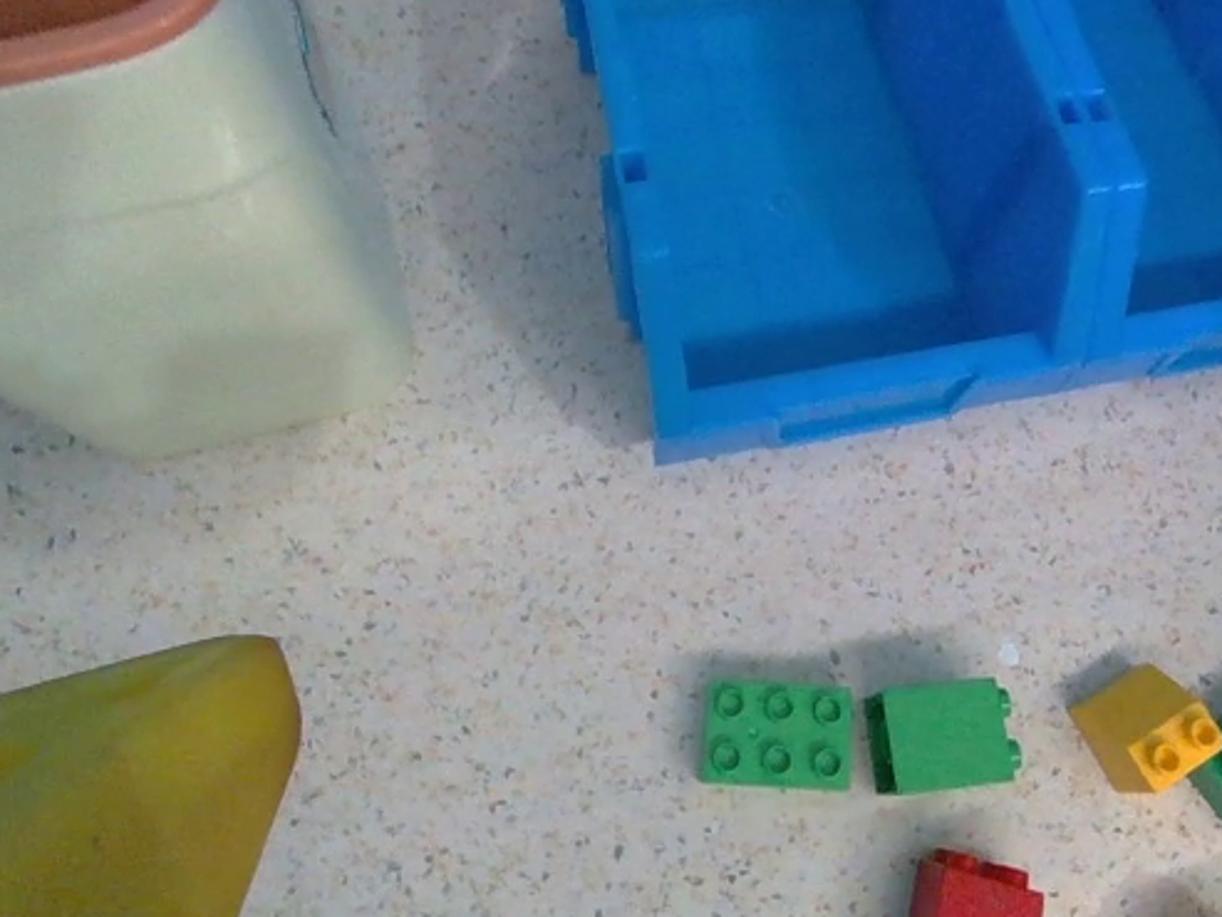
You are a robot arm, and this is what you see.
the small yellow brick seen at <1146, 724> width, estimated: 1.5 in
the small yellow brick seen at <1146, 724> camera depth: 12.5 in
